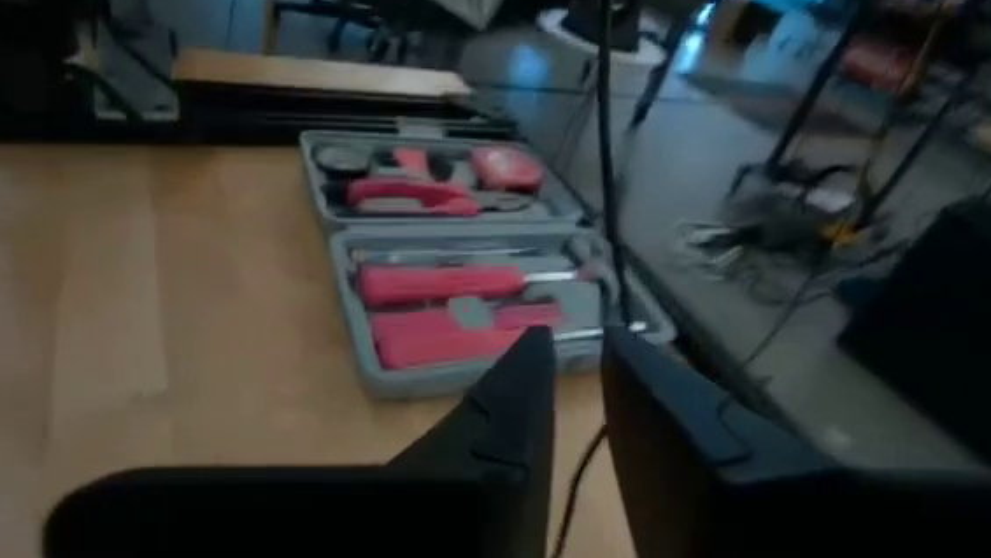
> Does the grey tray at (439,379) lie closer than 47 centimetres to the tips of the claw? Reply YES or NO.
YES.
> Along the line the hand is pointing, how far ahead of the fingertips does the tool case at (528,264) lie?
27.1 centimetres.
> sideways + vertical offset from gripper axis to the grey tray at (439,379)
Left 5.4 centimetres; down 10.9 centimetres.
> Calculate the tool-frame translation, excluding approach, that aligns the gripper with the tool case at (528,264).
Left 0.8 centimetres; down 9.1 centimetres.
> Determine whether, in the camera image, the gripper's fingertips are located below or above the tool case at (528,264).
Below.
